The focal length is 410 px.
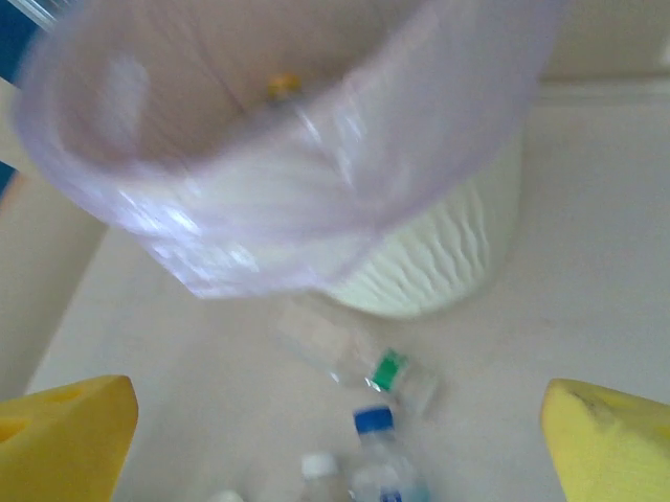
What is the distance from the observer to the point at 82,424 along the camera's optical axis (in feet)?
0.253

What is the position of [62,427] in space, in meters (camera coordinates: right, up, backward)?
(-0.048, -0.031, -0.071)

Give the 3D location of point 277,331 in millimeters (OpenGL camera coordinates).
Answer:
(-53, -77, -394)

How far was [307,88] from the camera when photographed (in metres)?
0.393

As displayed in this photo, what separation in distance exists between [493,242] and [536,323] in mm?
98

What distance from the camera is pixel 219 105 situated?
1.139ft

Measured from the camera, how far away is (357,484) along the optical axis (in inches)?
12.42

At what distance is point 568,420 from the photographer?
0.275 ft

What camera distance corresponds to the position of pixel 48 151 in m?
0.188

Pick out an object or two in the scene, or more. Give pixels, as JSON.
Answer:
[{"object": "small clear bottle", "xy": [356, 356]}]

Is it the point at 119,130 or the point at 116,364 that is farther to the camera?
the point at 116,364

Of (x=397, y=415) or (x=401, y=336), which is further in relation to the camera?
(x=401, y=336)

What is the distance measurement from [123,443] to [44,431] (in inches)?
1.05

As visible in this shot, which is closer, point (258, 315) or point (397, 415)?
point (397, 415)

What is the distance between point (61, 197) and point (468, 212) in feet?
2.249

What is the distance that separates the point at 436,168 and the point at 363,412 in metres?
0.246

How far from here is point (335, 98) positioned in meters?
0.127

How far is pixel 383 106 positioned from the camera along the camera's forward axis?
12.9 cm
